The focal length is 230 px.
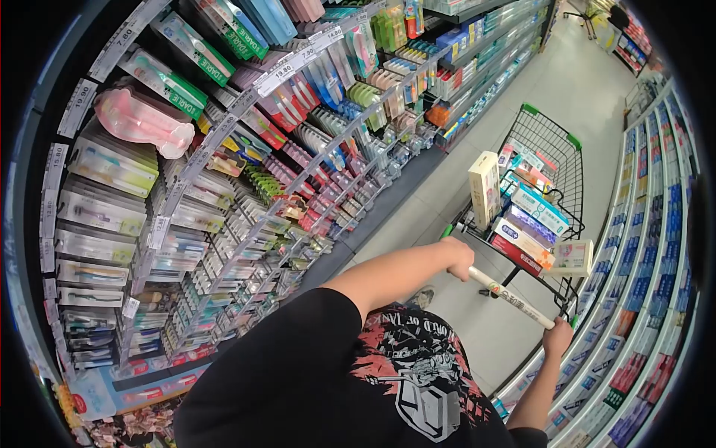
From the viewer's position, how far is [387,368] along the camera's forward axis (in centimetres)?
22.8

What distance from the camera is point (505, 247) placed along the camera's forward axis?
0.575 meters

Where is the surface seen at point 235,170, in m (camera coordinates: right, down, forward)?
(-0.359, -0.183, 0.597)

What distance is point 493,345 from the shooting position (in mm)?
1140

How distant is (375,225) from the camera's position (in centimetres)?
138.7

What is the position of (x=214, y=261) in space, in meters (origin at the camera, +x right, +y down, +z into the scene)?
(-0.507, 0.104, 0.704)

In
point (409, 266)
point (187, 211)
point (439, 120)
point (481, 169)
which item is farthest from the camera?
point (439, 120)

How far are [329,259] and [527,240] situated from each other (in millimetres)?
996

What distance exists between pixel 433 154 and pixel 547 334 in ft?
3.934

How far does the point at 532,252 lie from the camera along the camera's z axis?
52.5 centimetres

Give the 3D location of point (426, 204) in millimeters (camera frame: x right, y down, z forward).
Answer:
(439, -176, 1393)

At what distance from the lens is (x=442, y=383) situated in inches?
9.56

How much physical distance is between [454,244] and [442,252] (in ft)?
0.216

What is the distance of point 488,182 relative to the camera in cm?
56.2

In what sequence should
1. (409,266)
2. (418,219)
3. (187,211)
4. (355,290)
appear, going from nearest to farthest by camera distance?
(355,290) < (409,266) < (187,211) < (418,219)

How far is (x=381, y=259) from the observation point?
1.204 ft

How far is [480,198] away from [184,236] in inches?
33.96

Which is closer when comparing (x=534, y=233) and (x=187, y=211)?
(x=187, y=211)

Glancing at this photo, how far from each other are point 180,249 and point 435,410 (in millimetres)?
686

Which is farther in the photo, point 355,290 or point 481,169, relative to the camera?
point 481,169

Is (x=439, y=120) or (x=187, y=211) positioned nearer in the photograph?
(x=187, y=211)

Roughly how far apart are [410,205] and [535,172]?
0.789 metres

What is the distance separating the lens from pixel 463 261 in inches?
18.87
